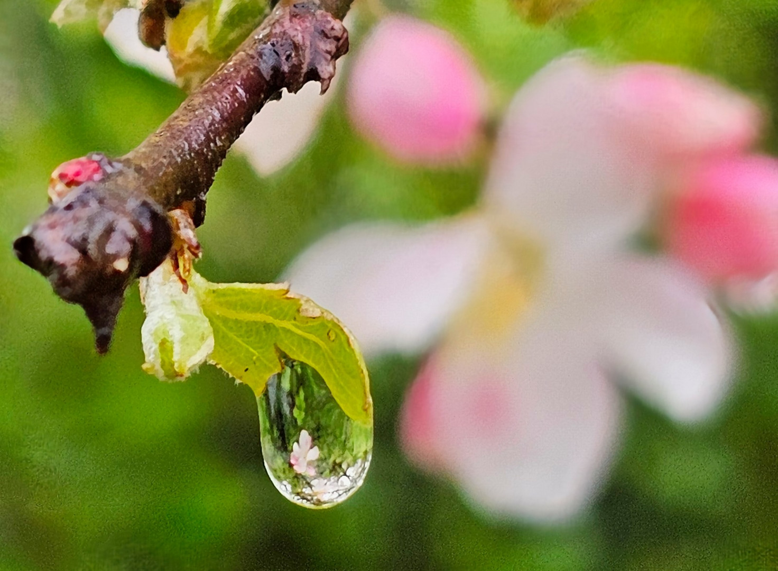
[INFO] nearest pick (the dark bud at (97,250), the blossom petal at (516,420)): The dark bud.
